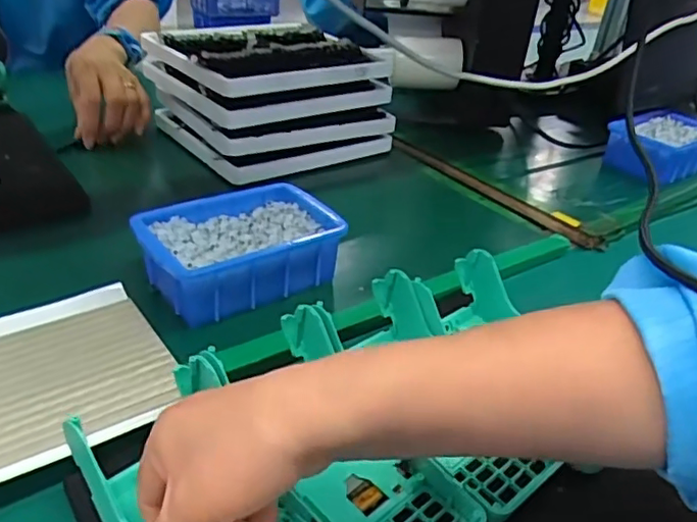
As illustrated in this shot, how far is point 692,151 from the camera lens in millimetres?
722

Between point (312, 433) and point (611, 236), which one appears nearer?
point (312, 433)

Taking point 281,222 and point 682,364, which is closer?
point 682,364

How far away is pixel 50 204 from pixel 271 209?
22.2cm

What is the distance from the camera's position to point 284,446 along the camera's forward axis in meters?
0.25

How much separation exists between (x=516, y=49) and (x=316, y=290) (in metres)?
0.54

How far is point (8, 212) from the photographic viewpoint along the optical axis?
564 millimetres

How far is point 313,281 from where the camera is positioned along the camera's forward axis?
488 millimetres

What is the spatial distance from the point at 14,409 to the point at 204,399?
157 millimetres

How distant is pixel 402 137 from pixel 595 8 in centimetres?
79.1

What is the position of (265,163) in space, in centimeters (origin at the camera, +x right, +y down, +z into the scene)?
(-8.8, -10.4, 64.7)

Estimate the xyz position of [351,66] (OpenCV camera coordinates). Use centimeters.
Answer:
(0.3, -21.5, 67.4)

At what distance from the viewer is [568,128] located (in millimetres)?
934

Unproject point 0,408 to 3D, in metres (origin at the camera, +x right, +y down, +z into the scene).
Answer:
(-0.206, 0.087, 0.361)

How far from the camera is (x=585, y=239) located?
620mm

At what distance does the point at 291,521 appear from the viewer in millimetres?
320

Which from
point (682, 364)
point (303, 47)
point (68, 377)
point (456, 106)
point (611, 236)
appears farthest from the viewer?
point (456, 106)

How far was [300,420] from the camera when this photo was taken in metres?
0.25

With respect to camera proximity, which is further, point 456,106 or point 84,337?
point 456,106

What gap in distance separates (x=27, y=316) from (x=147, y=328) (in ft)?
0.27

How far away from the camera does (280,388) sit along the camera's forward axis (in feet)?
0.86

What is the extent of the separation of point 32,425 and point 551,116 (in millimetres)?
833

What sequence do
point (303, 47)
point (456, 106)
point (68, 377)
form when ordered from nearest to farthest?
point (68, 377)
point (303, 47)
point (456, 106)
